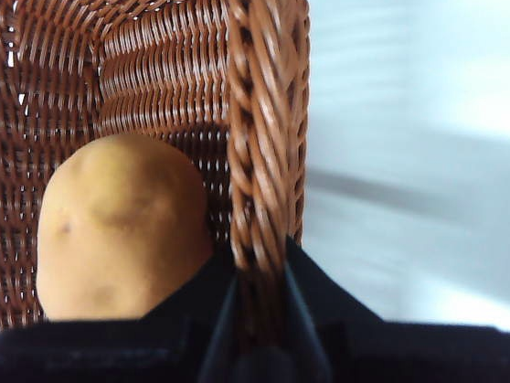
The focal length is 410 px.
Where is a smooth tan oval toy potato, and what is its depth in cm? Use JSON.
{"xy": [122, 237], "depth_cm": 14.3}
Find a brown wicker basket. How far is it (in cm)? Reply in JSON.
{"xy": [175, 44], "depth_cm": 21.2}
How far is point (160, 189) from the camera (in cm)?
15.4
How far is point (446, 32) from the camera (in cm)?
20.2
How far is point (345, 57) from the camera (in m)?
0.24
